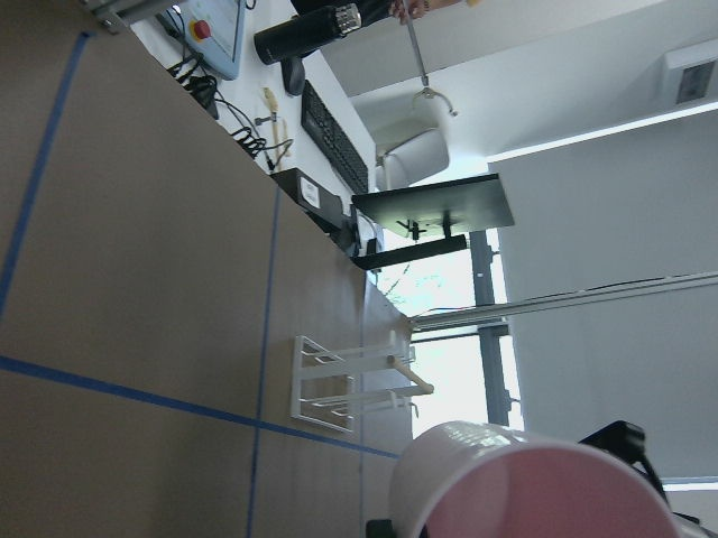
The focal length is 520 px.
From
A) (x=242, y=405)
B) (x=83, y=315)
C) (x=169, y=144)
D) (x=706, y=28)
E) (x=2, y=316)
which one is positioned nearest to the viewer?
(x=2, y=316)

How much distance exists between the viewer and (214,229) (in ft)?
2.30

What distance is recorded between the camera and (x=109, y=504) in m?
0.47

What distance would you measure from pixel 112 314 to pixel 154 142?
8.61 inches

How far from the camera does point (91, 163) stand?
1.710 feet

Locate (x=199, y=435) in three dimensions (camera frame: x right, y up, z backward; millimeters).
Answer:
(-186, -189, -604)

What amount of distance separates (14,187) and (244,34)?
0.78 meters

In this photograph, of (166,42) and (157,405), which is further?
(166,42)

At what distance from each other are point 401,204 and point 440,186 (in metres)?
0.12

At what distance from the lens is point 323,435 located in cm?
91.1

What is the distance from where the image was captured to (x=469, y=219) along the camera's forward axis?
1321 millimetres

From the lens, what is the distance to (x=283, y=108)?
1.21 m

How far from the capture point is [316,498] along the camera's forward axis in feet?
2.78

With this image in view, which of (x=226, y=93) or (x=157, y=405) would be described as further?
(x=226, y=93)

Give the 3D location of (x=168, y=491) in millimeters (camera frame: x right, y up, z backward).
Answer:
(-199, -230, -545)

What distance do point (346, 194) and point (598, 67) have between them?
5.128 ft

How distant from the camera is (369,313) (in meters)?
1.24

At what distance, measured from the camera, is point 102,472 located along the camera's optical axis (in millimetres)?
472

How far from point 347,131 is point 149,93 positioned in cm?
105.3

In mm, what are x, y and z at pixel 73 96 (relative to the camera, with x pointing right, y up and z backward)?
(-282, 173, -512)

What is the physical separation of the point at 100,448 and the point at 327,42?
92.8 centimetres

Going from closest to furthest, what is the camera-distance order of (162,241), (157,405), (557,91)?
(157,405) → (162,241) → (557,91)
